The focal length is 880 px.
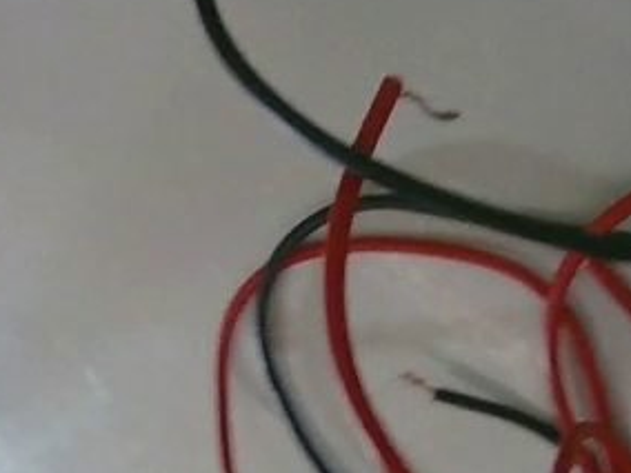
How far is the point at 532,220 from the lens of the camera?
0.542 feet

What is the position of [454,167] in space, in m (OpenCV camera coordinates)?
(0.026, -0.013, 0.170)

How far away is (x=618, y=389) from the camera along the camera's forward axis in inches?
6.65

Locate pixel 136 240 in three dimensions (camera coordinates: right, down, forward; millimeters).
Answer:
(-44, 1, 211)

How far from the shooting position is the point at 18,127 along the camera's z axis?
21.7cm

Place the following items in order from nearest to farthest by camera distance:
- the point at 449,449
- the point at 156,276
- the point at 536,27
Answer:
the point at 536,27, the point at 449,449, the point at 156,276

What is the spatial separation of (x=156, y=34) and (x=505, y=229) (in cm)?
8.6

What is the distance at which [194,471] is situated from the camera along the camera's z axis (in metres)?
0.23

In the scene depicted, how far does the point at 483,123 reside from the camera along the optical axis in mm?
165

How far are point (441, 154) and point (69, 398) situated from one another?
0.13 m

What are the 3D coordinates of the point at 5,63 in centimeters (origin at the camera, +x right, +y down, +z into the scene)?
(-7.7, -4.3, 21.3)

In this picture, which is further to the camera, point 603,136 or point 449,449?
point 449,449

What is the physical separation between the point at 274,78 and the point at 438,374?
7.1 centimetres

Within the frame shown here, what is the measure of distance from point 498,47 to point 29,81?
114mm

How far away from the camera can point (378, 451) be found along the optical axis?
0.20 meters

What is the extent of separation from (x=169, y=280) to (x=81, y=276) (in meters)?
0.03

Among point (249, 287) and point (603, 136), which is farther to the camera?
point (249, 287)

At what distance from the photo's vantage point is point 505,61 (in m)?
0.16

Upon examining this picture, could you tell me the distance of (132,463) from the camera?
0.24 metres

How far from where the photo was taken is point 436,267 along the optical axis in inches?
7.02

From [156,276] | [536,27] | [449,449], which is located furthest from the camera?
[156,276]

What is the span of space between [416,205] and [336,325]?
33 millimetres
